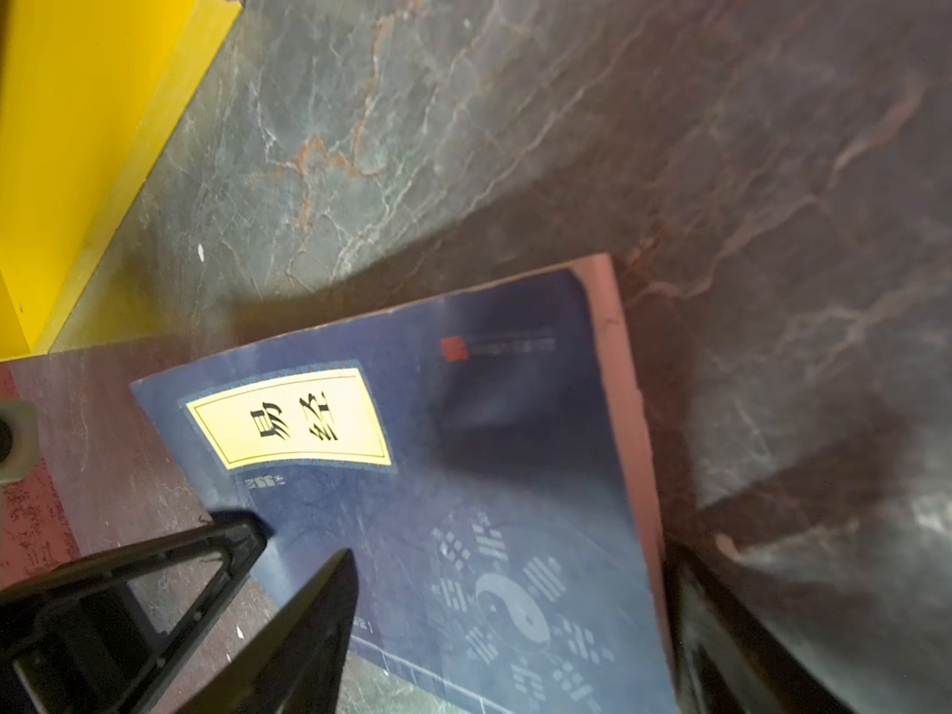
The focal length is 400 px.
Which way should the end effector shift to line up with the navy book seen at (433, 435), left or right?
left
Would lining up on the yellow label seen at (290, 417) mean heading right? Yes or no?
no
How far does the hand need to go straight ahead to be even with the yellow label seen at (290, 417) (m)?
about 0.050 meters
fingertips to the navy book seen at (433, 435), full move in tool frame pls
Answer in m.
left 0.017 meters / up 0.022 meters / forward 0.022 meters
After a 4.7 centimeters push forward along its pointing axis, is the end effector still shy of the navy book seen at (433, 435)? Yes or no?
no
